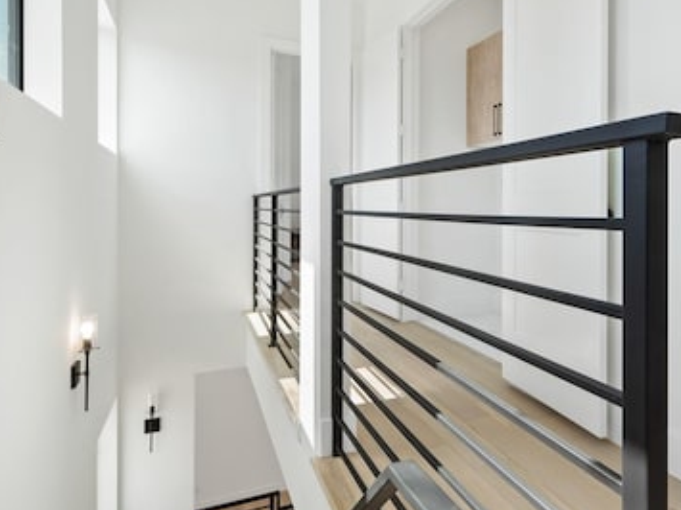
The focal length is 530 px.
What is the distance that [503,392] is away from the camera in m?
2.51

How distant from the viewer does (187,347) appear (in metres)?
4.54

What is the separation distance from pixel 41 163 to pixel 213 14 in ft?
8.42

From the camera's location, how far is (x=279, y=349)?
3.44 meters

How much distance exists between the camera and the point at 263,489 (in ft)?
16.5

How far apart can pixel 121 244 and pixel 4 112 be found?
2.47 meters

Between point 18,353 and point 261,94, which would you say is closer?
point 18,353

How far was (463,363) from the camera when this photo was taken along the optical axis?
298 cm

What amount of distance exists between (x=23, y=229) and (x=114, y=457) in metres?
2.72

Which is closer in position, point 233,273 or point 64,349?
point 64,349

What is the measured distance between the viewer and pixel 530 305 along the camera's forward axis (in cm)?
230

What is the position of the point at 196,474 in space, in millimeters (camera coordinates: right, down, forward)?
(-1110, 1768, 4837)

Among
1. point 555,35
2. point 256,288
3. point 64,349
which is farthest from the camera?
point 256,288

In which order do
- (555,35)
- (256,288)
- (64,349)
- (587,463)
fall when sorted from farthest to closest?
(256,288), (64,349), (555,35), (587,463)

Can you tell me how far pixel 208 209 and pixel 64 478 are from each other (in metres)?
2.18

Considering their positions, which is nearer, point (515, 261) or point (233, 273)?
point (515, 261)

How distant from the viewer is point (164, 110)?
14.4 ft

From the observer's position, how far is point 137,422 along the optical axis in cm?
450

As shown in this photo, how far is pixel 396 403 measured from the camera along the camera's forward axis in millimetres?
2360

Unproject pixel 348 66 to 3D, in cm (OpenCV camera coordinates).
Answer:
(4, -72, 198)

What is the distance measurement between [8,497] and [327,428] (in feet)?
3.48

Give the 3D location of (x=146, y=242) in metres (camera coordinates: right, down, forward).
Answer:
(-1.44, -0.12, 4.43)

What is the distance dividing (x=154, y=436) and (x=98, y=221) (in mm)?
1830
